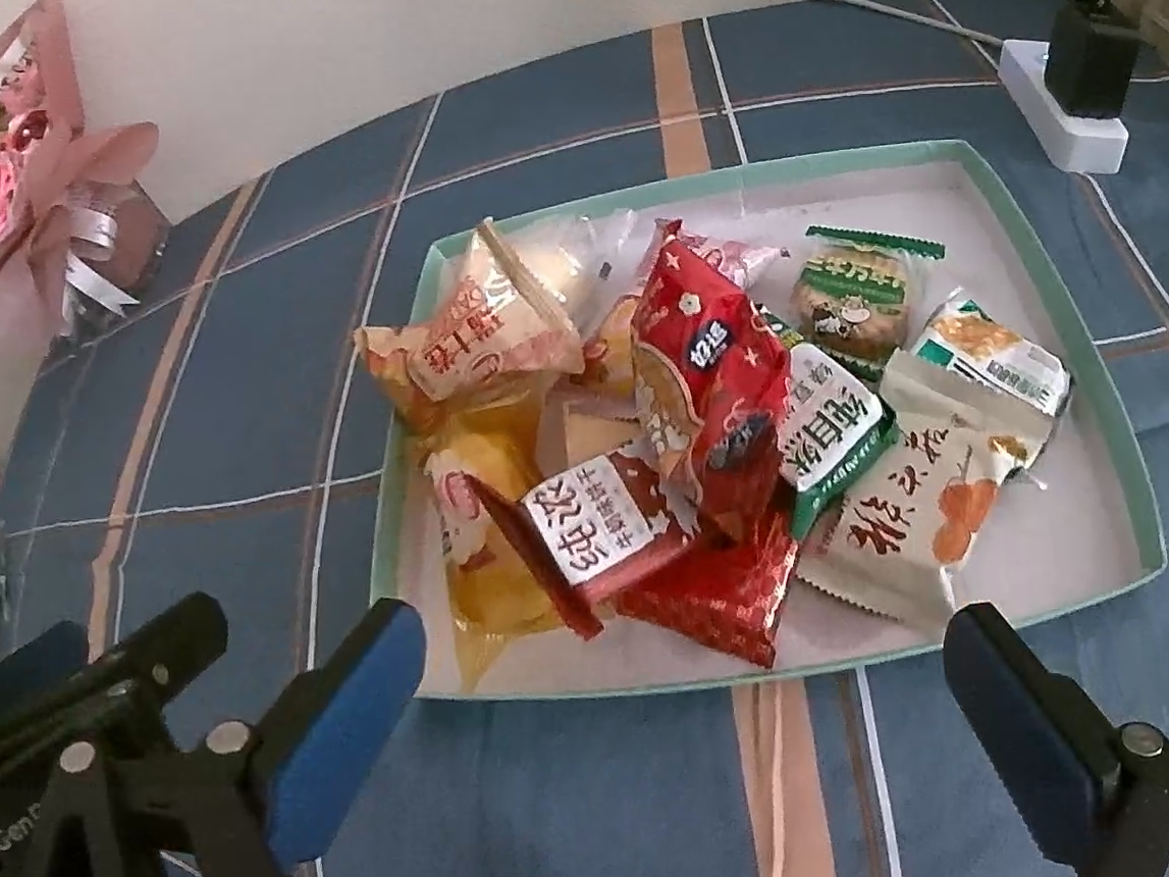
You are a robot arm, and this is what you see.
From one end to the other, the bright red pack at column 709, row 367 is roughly 7 centimeters.
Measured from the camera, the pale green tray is 21 centimeters away.
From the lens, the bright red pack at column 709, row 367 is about 17 centimeters away.
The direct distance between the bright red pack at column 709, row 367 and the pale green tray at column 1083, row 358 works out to 16 centimeters.
